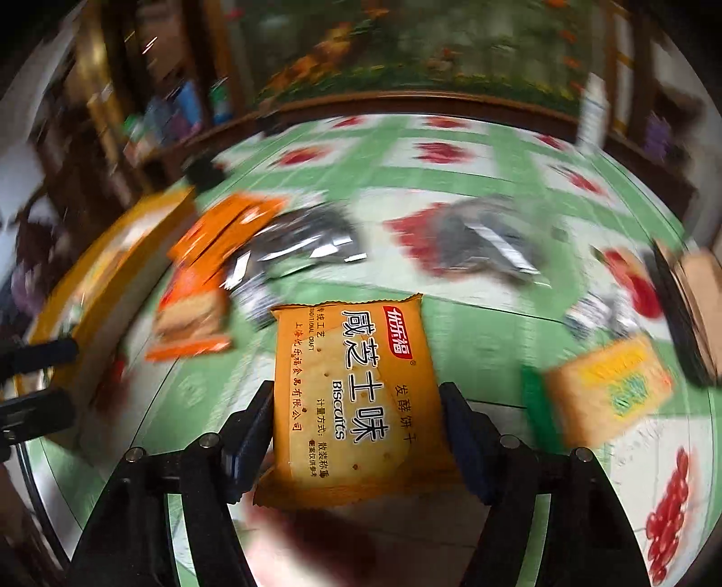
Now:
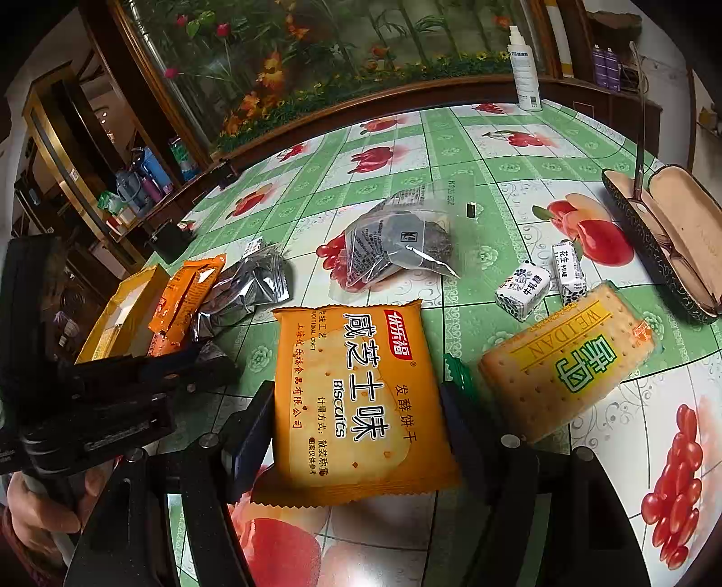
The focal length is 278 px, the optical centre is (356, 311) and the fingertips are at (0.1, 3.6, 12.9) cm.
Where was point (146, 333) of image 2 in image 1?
[161, 261]
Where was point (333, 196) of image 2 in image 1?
[401, 175]
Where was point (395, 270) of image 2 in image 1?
[482, 266]
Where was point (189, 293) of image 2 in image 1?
[230, 230]
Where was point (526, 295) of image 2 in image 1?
[591, 322]
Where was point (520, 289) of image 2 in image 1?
[586, 315]
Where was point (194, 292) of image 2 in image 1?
[236, 230]
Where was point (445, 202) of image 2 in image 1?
[537, 215]
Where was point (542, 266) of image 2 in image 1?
[601, 302]
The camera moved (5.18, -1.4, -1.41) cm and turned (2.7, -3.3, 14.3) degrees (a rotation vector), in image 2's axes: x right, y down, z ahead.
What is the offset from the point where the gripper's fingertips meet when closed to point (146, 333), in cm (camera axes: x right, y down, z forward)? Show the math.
Match in image 1: (161, 261)
Lens distortion: too large to triangulate
Depth ≈ 23.4 cm
Right of the camera ≈ -22.6 cm
Down from the camera ≈ 2.3 cm
From the fingertips = (right, down, depth) − fingertips = (-22.6, 2.3, 23.4) − (0.1, 3.6, 12.9) = (-22.7, -1.3, 10.5) cm
Between the fingers? no
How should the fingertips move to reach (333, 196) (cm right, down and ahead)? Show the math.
Match in image 1: (401, 175)
Lens distortion: small
Corrected for the turn = (401, 175) rotated by (-2.7, 3.3, -14.3) degrees = (383, 181)
Parallax in x = 383 − 333 = 50 px
Pixels from centre = 383 − 356 = 27 px
Depth = (focal length × move right − pixels from centre × move ahead) ÷ parallax = (278 × 5.18 − 27 × (-1.41)) ÷ 50 = (1440.04 − (-38.07)) ÷ 50 = 1478.11 ÷ 50 = 29.6 cm
Right of the camera ≈ -2.6 cm
Down from the camera ≈ -13.1 cm
From the fingertips = (right, down, depth) − fingertips = (-2.6, -13.1, 29.6) − (0.1, 3.6, 12.9) = (-2.7, -16.7, 16.7) cm
Between the fingers? no
